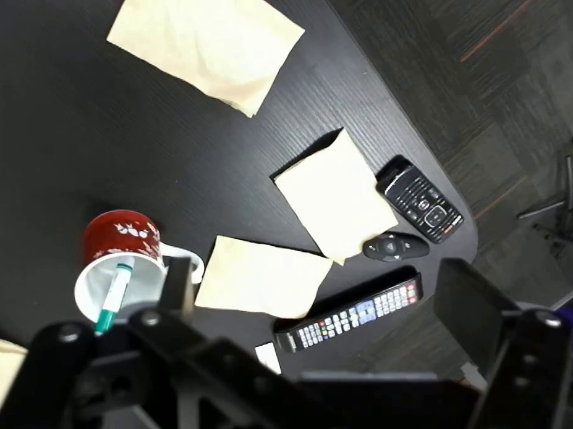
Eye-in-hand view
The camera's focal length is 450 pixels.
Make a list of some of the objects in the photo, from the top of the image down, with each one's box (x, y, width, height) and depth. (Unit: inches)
- brown paper napkin: [108, 0, 196, 117], 18.1 in
- brown paper napkin: [275, 129, 123, 136], 22.4 in
- black remote control: [376, 156, 87, 88], 22.5 in
- red and white mug: [74, 210, 131, 112], 18.5 in
- black remote control: [362, 232, 68, 30], 24.3 in
- brown paper napkin: [195, 236, 138, 83], 23.7 in
- green and white marker: [95, 256, 40, 79], 18.2 in
- black remote control: [274, 273, 148, 79], 25.8 in

